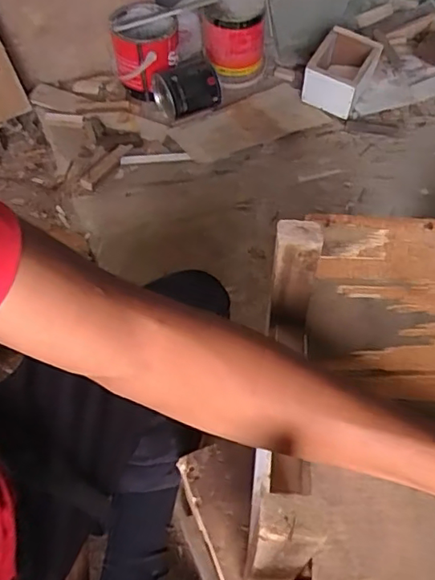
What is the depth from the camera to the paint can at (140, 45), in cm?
126.2
